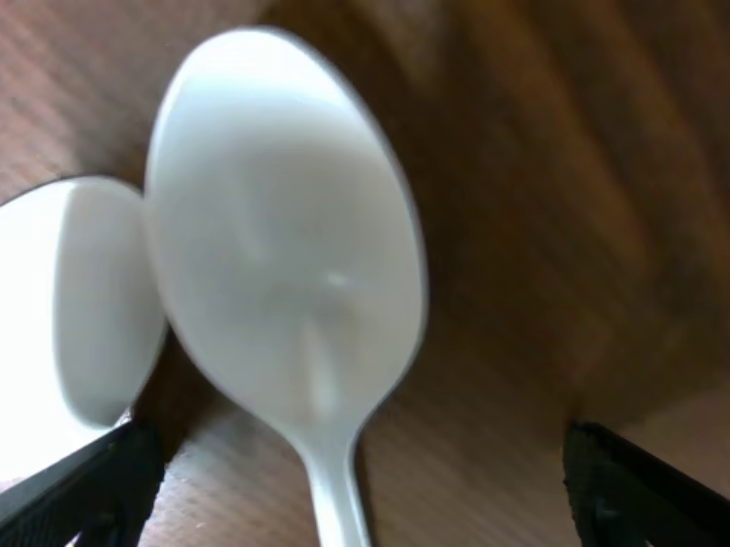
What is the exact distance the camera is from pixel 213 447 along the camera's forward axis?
0.320 feet

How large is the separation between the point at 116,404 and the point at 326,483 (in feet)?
0.141

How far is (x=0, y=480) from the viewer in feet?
0.319

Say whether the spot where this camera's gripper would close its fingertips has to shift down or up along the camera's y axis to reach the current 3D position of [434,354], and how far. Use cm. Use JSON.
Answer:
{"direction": "up", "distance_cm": 1.9}

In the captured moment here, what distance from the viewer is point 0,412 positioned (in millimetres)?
88

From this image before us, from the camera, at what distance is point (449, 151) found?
76 millimetres

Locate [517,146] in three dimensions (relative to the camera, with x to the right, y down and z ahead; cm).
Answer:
(2.3, -1.9, 7.6)

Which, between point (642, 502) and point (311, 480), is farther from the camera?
point (311, 480)

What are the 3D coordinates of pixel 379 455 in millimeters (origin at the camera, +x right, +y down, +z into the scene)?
(3, 37, 100)

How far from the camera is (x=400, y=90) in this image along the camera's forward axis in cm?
7.2

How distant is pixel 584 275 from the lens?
85mm

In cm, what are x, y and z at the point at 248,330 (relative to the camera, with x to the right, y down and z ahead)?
(-1.8, 0.9, 7.7)

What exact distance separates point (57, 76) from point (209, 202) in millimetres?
30

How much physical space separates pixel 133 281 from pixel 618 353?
0.288ft

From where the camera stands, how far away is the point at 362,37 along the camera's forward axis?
0.069m

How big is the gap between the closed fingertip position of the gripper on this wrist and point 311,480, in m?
0.013

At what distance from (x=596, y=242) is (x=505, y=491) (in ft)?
0.188

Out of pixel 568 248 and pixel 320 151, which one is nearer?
pixel 320 151

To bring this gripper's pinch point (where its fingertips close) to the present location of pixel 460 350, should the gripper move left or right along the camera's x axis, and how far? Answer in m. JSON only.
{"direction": "right", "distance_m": 0.020}

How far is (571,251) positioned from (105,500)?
0.086m

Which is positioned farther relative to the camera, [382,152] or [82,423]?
[82,423]

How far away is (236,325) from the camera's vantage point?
0.250 ft

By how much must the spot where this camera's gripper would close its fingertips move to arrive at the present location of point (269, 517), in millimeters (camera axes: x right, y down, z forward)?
(-18, 19, 11)

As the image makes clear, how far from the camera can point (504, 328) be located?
0.292ft

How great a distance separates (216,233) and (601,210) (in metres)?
0.061
